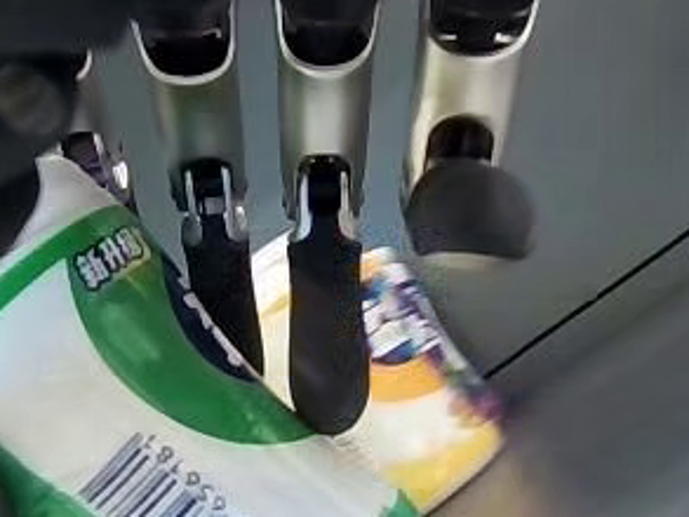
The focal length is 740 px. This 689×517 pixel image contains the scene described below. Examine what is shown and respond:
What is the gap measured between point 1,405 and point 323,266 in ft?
0.208

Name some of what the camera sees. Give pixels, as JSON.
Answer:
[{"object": "yellow can", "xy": [412, 379]}]

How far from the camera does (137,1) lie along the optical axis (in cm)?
6.1

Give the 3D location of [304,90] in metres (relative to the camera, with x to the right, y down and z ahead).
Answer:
(-0.008, -0.030, 0.136)

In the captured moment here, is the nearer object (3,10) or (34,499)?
(3,10)

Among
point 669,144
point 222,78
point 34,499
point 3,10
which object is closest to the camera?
point 3,10

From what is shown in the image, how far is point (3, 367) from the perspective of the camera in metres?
0.111

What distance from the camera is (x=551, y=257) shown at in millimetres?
350

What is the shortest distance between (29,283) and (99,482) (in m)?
0.034

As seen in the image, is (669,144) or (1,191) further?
(669,144)

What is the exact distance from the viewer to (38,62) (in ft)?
0.198

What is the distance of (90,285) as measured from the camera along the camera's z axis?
11.9 cm

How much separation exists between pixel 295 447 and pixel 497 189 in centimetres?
5.6

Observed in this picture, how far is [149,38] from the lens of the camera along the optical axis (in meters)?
0.131

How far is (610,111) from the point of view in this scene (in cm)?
35.2

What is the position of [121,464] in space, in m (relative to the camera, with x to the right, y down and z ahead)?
(-0.035, 0.032, 0.111)

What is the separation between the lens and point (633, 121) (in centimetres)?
35.0

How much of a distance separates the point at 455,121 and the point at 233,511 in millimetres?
73
